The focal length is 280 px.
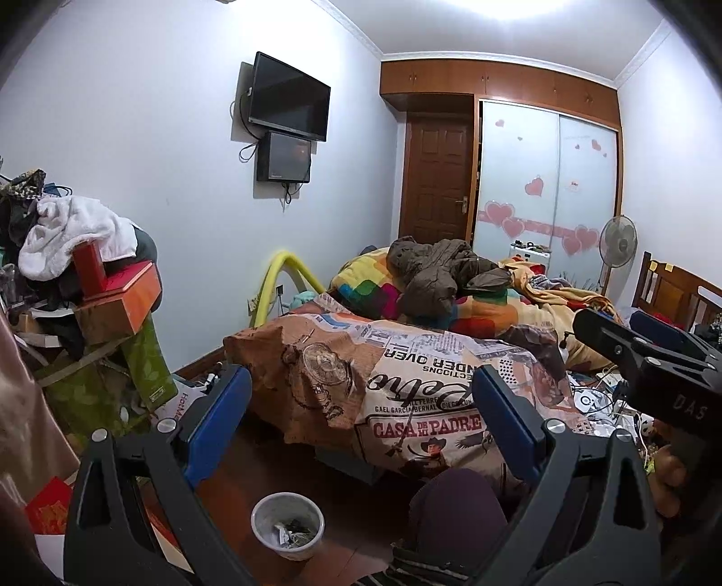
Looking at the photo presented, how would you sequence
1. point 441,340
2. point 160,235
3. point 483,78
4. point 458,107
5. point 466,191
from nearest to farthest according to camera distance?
point 441,340
point 160,235
point 483,78
point 458,107
point 466,191

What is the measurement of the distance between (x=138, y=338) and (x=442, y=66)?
320.5cm

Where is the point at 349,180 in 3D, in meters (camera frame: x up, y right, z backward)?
(0.974, -0.104, -2.323)

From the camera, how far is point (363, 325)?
91.6cm

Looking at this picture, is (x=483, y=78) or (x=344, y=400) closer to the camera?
(x=344, y=400)

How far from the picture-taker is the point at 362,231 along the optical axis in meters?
2.750

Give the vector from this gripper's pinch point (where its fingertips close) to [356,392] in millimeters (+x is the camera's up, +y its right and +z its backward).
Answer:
(-220, -12, -529)

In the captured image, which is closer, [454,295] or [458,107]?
[454,295]

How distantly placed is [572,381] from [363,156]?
2460 mm

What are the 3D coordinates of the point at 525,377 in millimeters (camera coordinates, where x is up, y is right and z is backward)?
(-243, 460, -654)

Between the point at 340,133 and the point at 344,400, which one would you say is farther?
the point at 340,133

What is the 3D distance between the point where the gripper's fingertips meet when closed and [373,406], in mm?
544

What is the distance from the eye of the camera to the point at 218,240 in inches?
49.81

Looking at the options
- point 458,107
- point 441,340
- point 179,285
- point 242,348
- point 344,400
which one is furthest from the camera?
point 458,107

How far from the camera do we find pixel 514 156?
2.094 m

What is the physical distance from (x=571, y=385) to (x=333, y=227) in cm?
199.4

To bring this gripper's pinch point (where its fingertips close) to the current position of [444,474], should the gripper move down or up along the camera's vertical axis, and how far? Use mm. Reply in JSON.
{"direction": "down", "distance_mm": 282}

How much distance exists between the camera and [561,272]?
85.39 inches

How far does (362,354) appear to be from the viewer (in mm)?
770

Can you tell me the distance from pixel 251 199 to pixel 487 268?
1264mm

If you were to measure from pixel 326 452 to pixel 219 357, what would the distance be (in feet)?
2.878

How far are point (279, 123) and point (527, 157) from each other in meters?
2.171

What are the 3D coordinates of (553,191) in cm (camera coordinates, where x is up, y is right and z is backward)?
(92.9, 179.4, -202.3)

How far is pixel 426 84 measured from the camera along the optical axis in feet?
7.253

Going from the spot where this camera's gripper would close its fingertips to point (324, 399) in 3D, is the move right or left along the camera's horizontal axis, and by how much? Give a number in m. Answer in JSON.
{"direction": "left", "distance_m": 0.093}

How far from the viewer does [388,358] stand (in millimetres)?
756

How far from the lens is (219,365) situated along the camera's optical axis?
4.369 feet
